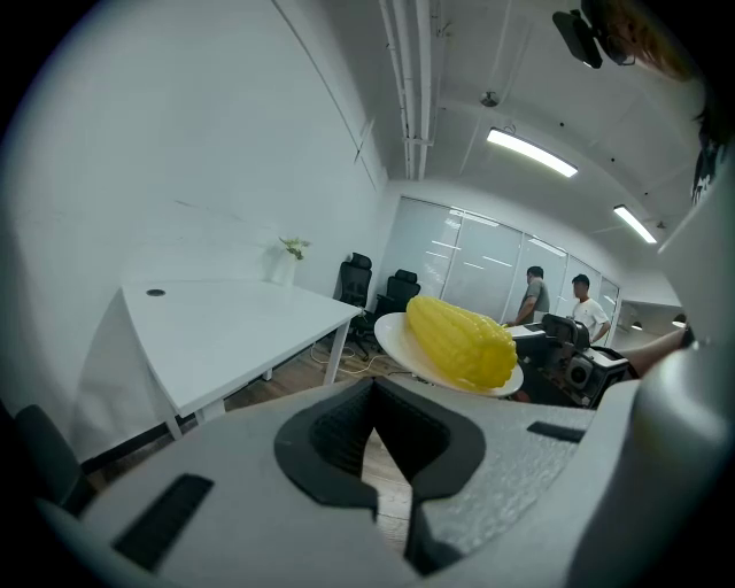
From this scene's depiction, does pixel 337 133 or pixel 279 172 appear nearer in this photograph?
pixel 279 172

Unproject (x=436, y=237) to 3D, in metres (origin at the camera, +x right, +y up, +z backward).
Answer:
(1.118, 0.951, -2.744)

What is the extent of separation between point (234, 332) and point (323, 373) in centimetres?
136.0

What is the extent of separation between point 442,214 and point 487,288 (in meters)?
1.478

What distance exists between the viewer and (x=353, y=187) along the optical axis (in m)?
1.743

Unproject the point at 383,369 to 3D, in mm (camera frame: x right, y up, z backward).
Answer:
(148, -898, -1956)

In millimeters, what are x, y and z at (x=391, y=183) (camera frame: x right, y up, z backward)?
(368, 1987, -2805)

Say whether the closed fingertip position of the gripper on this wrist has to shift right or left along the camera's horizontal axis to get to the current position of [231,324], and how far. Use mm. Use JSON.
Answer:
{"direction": "left", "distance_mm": 396}

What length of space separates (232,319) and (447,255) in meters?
2.936

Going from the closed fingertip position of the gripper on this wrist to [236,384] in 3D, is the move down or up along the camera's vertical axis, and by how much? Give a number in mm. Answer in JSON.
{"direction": "down", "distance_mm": 110}

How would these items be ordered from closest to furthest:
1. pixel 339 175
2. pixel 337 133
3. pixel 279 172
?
pixel 279 172 < pixel 337 133 < pixel 339 175

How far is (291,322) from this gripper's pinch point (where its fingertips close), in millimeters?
527

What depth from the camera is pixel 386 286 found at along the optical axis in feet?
9.728

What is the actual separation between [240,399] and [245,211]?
1.187 metres

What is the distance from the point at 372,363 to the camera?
201.9 centimetres

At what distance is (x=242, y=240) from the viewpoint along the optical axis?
782 millimetres

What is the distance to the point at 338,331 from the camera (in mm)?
994

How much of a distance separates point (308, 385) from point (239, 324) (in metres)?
1.156

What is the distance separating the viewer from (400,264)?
289.8 cm

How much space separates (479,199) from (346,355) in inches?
129.12

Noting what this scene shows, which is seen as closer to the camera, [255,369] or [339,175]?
[255,369]

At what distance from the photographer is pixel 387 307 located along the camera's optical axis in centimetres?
253.4

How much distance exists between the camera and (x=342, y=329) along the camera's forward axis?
0.990 metres

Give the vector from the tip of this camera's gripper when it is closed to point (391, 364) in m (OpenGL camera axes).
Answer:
(0.253, -0.852, -1.997)

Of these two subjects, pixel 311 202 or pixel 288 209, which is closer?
pixel 288 209

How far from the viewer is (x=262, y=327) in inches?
17.92

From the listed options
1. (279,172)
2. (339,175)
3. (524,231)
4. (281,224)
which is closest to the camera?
(279,172)
